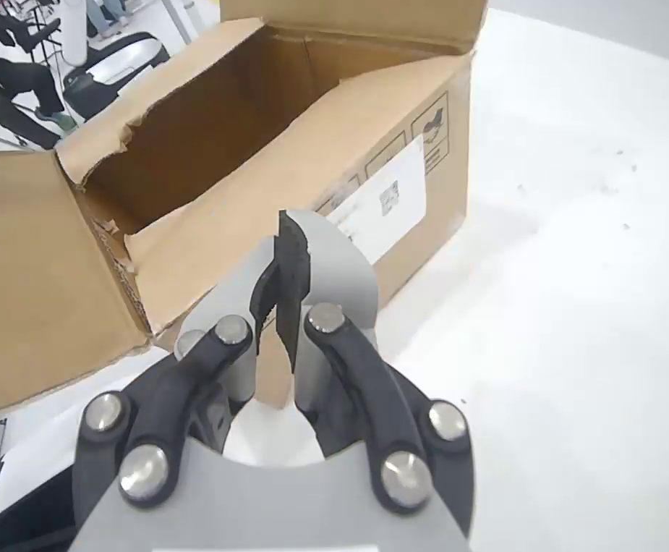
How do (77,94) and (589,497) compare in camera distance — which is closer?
(589,497)

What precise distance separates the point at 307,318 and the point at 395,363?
212 millimetres

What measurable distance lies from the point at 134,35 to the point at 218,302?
2.651 meters

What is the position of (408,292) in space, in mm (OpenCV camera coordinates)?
(59, 15, 308)

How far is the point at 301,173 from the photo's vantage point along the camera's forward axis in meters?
0.196

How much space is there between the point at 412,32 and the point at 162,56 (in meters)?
2.300

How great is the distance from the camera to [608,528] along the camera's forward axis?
0.695 feet

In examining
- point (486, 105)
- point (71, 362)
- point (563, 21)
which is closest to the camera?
point (71, 362)

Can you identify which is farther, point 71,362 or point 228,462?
point 71,362

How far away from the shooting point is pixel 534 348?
0.267 metres

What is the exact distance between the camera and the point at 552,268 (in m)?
0.290

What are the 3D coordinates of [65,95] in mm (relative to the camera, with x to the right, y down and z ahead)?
(-1597, -1063, 1718)

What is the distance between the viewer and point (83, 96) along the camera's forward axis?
172.1cm

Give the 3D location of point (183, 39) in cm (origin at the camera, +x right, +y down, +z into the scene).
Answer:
(-112.9, -176.3, 227.1)

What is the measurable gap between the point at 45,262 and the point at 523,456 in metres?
0.322

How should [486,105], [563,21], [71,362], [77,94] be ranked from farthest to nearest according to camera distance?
[77,94] → [563,21] → [486,105] → [71,362]

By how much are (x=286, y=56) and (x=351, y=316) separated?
30.2 centimetres

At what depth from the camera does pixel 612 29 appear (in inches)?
50.96

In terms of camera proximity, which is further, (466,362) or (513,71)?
(513,71)

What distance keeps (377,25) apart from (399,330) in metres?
0.223

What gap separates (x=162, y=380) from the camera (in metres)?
0.070

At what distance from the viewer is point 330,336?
8.4cm

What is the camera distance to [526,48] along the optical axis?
42.8cm
